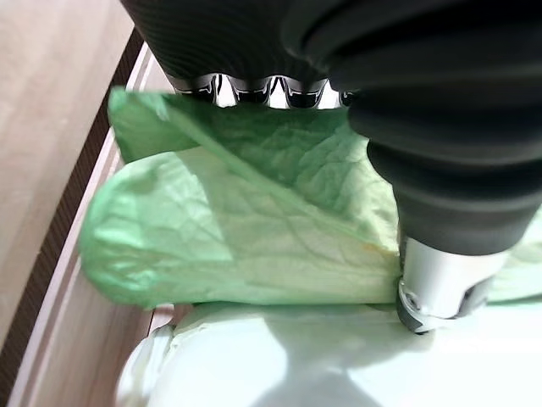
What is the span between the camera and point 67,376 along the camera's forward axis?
103 mm

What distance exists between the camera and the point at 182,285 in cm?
9.7

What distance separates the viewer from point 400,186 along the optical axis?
0.062m

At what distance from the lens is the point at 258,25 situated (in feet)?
0.206

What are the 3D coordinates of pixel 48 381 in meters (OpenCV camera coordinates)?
(-0.083, 0.058, 0.096)

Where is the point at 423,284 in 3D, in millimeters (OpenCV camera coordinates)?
(44, 19, 81)

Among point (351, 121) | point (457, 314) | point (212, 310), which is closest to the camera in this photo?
point (351, 121)

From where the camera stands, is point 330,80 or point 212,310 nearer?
point 330,80

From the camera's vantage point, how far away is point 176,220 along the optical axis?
0.320ft

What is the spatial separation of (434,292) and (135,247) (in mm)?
98

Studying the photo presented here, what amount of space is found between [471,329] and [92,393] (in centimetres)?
15.6

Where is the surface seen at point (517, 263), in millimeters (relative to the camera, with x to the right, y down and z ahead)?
(104, 19, 115)

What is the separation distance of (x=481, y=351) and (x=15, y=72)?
194 mm

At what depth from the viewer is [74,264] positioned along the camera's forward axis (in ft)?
0.355

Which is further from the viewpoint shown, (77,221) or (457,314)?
(77,221)

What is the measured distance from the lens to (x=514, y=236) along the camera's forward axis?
0.061m

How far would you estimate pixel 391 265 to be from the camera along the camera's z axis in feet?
0.310

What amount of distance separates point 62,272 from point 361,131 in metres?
0.120

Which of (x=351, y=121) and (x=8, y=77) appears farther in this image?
(x=8, y=77)

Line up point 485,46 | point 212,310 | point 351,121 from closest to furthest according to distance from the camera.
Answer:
1. point 485,46
2. point 351,121
3. point 212,310

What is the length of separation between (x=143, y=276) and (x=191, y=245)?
2.1 centimetres

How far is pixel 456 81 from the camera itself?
4.3cm

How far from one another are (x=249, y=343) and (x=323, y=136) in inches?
3.39
